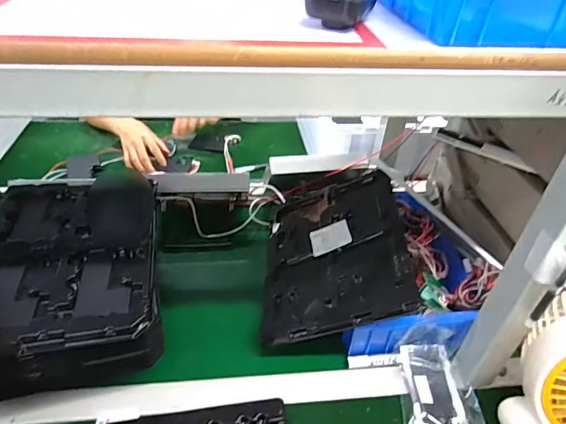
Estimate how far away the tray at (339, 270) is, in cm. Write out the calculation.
Opposite edges: (258, 335), (419, 290)
Actual size ≈ 25.4 cm
Apparent size = √((419 − 258)² + (335 − 290)²) = 167 px
Focal length ≈ 430 px
Depth = focal length × actual size / apparent size = 430 × 25.4 / 167 = 65.4 cm
